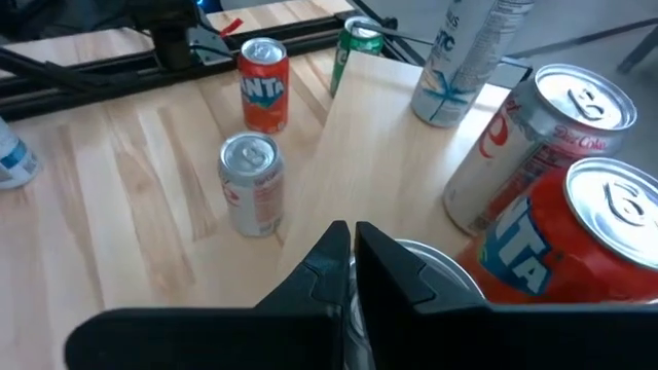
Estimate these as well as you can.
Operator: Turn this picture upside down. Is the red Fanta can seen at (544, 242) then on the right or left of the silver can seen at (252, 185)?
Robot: left
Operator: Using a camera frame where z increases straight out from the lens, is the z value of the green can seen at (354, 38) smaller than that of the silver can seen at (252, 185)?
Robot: no
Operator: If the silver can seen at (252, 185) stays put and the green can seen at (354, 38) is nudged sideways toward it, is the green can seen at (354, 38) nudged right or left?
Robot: left
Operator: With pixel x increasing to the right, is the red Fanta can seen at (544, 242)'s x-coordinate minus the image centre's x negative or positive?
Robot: positive
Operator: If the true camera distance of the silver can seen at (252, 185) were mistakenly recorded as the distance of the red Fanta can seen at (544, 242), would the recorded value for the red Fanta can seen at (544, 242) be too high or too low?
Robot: too high
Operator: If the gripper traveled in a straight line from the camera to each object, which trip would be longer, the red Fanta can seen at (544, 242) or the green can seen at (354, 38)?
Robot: the green can
